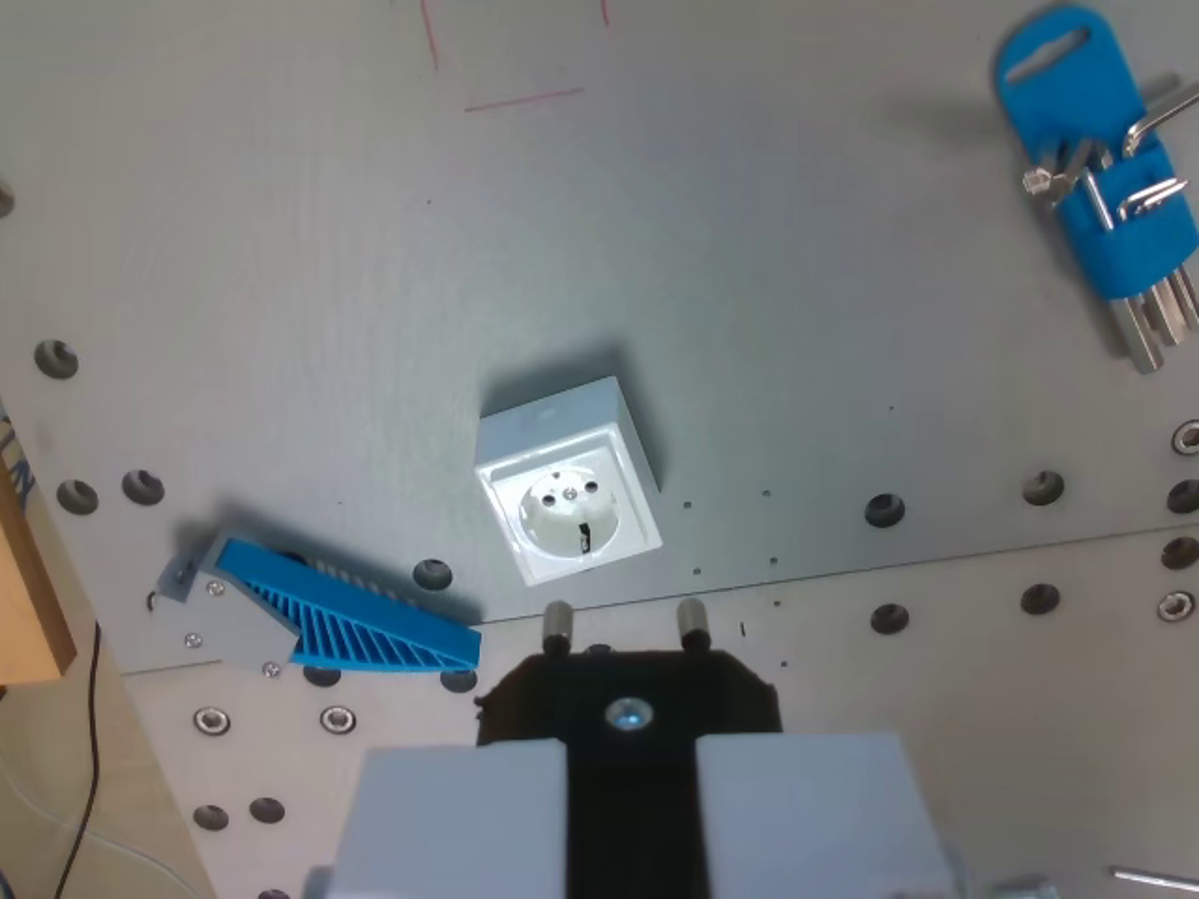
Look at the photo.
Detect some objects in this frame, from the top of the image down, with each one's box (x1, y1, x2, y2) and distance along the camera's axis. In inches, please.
- blue gray plastic bracket: [995, 6, 1199, 300], 16.6 in
- blue hex key set: [995, 7, 1199, 373], 16.6 in
- metal rod: [1122, 84, 1199, 159], 16.8 in
- metal rod: [1058, 139, 1096, 200], 16.3 in
- metal rod: [1081, 170, 1163, 375], 17.9 in
- metal rod: [1143, 281, 1186, 346], 17.9 in
- white power socket: [476, 376, 661, 586], 18.2 in
- blue gray plastic bracket: [159, 534, 481, 672], 19.2 in

